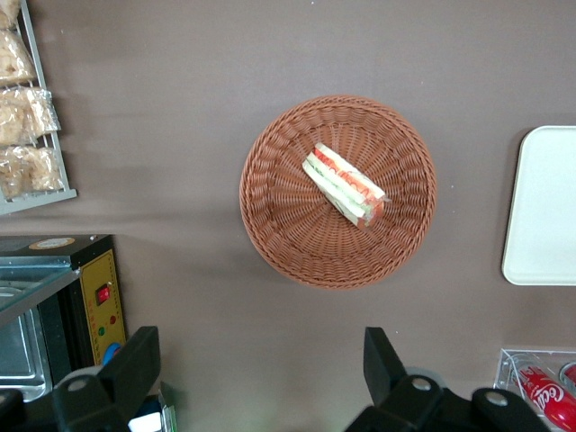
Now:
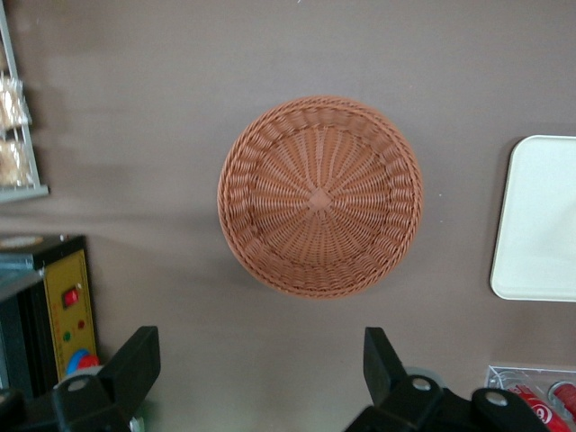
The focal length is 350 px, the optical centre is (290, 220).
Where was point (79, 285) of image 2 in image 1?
[110, 283]
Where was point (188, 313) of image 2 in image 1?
[212, 306]
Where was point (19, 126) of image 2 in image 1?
[48, 133]
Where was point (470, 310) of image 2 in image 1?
[482, 296]
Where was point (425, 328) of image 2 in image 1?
[439, 314]
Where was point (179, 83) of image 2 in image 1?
[198, 86]
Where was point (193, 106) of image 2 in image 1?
[212, 108]
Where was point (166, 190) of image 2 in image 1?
[189, 189]
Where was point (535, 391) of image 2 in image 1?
[547, 371]
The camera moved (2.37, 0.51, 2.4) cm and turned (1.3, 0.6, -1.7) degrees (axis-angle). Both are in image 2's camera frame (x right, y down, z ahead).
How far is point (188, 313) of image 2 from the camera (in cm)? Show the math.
Same point in image 1: (212, 306)
Lens distortion: small
Corrected for the turn = (212, 306) rotated by (-1.3, -0.6, 1.7) degrees = (205, 312)
Disparity in x = 205 - 188 = 17 px
Pixels from centre = 205 - 290 = -85 px
Depth = (focal length * move right - pixels from centre * move ahead) / disparity = (350 * 2.37 - (-85) * 2.4) / 17 = (829.5 - (-204)) / 17 = 1033.5 / 17 = 60.8 cm
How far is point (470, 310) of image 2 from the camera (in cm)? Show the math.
Same point in image 1: (482, 296)
Lens distortion: small
Corrected for the turn = (482, 296) rotated by (-1.3, -0.6, 1.7) degrees = (476, 310)
Disparity in x = 476 - 470 = 6 px, too small to triangulate
Depth ~ 59.2 cm
